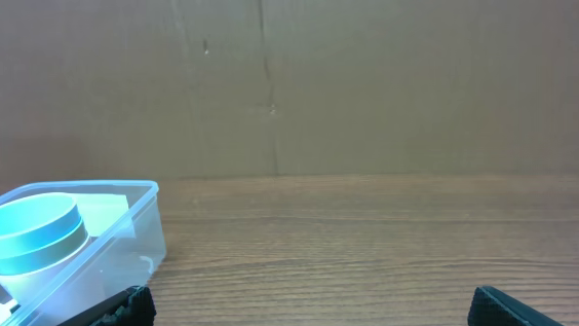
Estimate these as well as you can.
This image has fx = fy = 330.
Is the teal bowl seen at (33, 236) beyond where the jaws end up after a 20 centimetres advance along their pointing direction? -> No
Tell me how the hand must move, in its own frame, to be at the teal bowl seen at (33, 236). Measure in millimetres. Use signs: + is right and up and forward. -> [-229, -82, 158]
